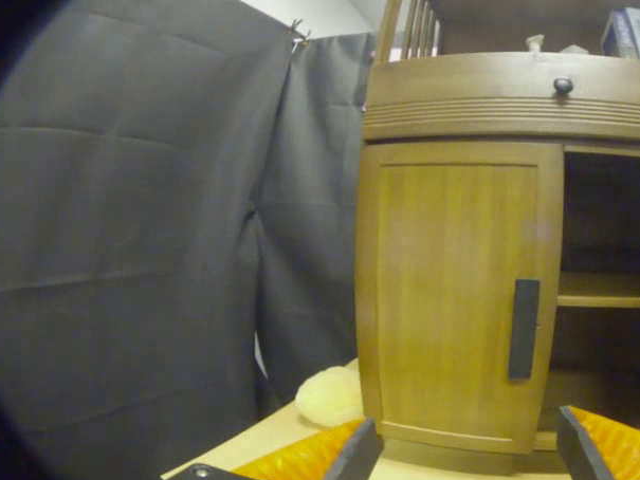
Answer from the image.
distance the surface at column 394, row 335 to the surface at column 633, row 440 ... 0.267 m
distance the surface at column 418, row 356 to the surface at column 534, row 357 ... 0.116 m
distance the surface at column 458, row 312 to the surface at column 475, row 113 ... 0.215 m
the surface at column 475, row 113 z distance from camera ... 0.271 m
